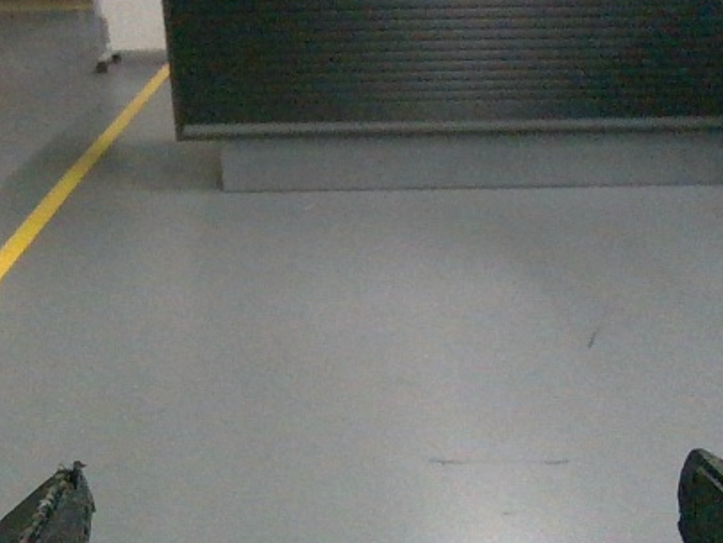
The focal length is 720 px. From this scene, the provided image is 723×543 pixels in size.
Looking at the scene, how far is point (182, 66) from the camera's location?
5.358 ft

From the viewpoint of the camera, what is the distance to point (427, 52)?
1662mm

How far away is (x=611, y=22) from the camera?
1.671m

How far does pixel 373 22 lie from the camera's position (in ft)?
5.336

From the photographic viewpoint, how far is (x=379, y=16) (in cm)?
162.4

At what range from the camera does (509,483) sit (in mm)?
904

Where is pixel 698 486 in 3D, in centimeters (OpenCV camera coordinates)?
(4.4, 2.9, 9.5)

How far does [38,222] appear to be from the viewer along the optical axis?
170.7 cm

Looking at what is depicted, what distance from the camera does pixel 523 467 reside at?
93.2 cm

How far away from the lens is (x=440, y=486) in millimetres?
897
